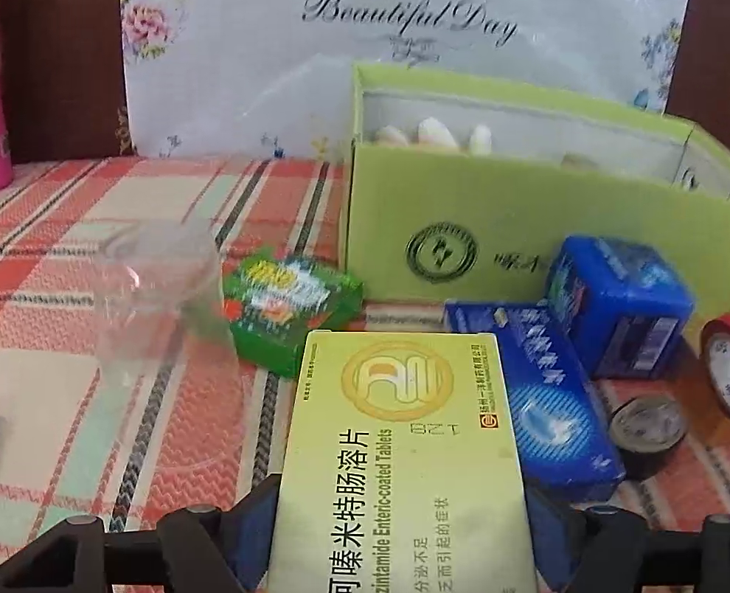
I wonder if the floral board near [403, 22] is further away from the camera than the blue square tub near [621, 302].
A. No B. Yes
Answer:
B
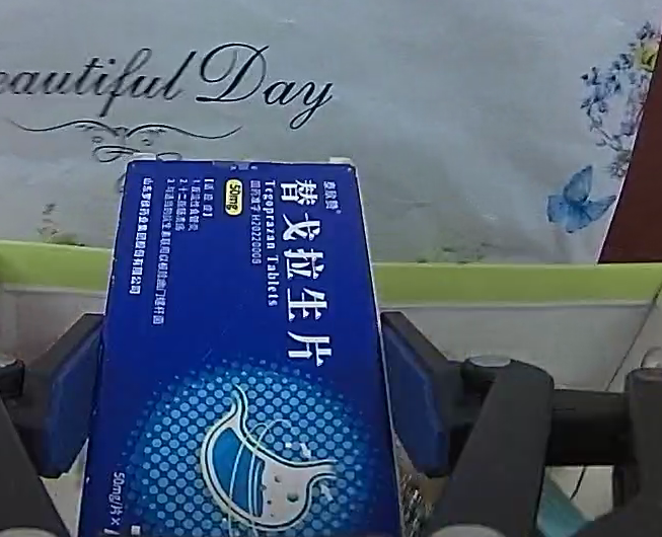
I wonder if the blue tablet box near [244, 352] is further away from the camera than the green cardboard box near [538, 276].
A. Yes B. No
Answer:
B
